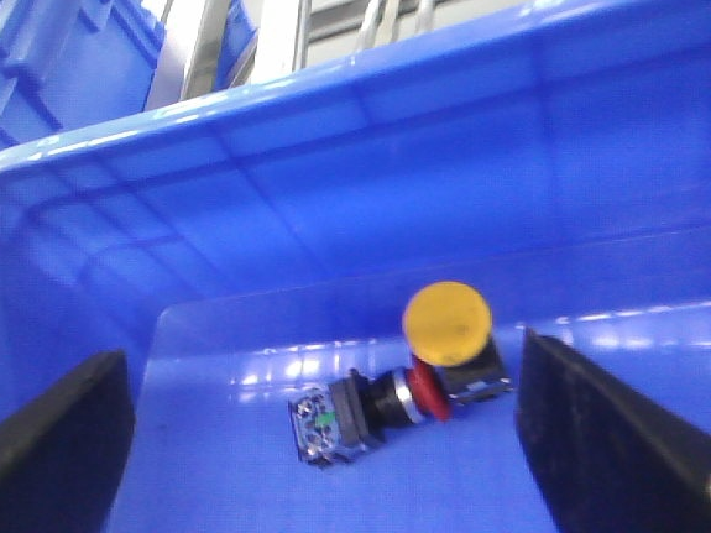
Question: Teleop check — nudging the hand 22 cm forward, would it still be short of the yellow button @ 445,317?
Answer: No.

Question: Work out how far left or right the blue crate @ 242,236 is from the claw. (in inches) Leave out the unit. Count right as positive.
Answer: -1.6

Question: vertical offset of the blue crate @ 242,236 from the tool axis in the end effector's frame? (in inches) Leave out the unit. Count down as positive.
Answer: 2.2

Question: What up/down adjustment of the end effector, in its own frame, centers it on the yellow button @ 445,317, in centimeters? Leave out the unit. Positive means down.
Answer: 6.0

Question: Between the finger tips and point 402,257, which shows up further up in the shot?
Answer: Point 402,257.

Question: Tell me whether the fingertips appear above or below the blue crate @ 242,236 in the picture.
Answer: Below.

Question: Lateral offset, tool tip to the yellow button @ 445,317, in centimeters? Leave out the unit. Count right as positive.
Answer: 5.6

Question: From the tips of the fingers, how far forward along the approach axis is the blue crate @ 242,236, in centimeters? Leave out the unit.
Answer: 22.0

